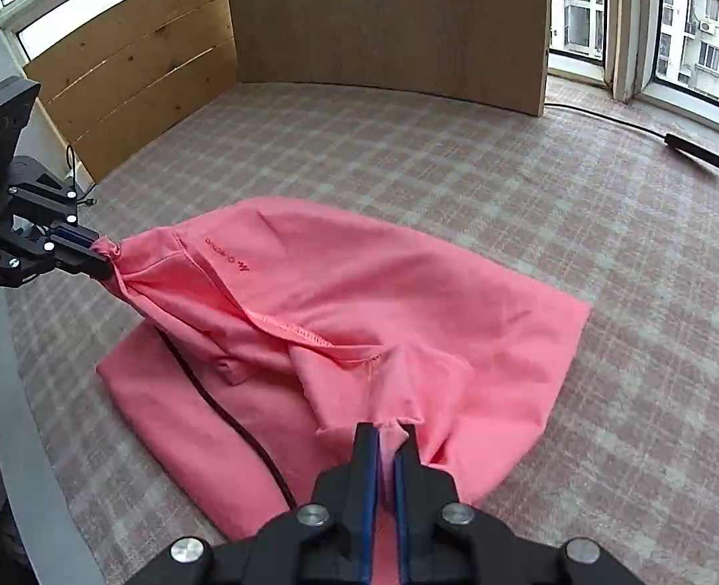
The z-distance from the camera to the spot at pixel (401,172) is 0.37 m.
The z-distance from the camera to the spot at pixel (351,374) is 0.22 m.
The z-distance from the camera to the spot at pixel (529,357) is 0.20 m.
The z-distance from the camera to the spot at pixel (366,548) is 0.07 m.
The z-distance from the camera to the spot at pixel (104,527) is 0.21 m.
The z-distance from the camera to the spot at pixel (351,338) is 0.23 m.
